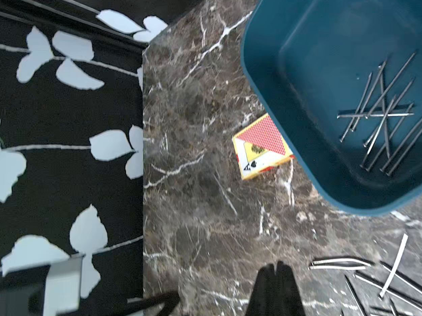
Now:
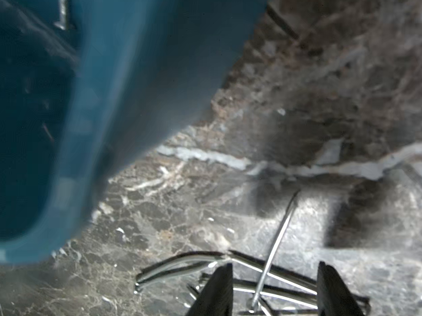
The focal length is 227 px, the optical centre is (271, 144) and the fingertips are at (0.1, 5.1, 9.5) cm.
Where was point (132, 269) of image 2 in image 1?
[308, 256]
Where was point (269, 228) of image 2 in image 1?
[410, 256]
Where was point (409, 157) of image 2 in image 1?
out of view
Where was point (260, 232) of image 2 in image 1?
[403, 257]
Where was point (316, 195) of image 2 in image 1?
out of view
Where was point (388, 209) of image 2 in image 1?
out of view
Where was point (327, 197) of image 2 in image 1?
out of view
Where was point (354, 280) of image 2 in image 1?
out of view
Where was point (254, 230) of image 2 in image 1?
[400, 255]
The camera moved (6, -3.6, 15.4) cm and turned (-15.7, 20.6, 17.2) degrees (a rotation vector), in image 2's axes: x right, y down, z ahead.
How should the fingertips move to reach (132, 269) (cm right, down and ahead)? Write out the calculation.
Match in image 1: (308, 256)
Lens distortion: small
Corrected for the turn = (308, 256) rotated by (15.7, -20.6, -17.2) degrees = (246, 183)
Disparity in x = 246 − 132 = 114 px
Pixels from centre = 246 − 271 = -25 px
Depth = (focal length × move right − pixels from centre × move ahead) ÷ disparity = (227 × 6 − (-25) × 15.4) ÷ 114 = (1362 − (-385)) ÷ 114 = 1747 ÷ 114 = 15.3 cm
Right of the camera ≈ -9.5 cm
Down from the camera ≈ 7.9 cm
From the fingertips = (right, down, depth) − fingertips = (-9.5, 7.9, 15.3) − (0.1, 5.1, 9.5) = (-9.6, 2.8, 5.8) cm
Would closing now pinch that exact spot? no
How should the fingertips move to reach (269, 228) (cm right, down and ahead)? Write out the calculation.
Match in image 1: (410, 256)
Lens distortion: small, but non-square pixels can throw off triangulation
Estimated depth ≈ 11.1 cm
Right of the camera ≈ -0.1 cm
Down from the camera ≈ 3.8 cm
From the fingertips = (right, down, depth) − fingertips = (-0.1, 3.8, 11.1) − (0.1, 5.1, 9.5) = (-0.2, -1.3, 1.6) cm
Would closing now pinch that exact spot? no
